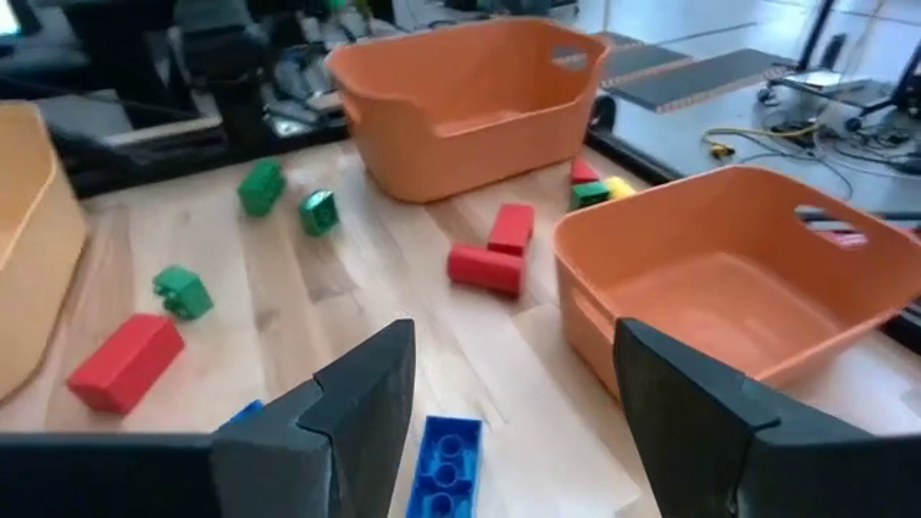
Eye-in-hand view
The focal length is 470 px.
* **required lateral move for the blue block:** Left.
* **fingertip advance needed to reach the blue block:** 9.6 cm.
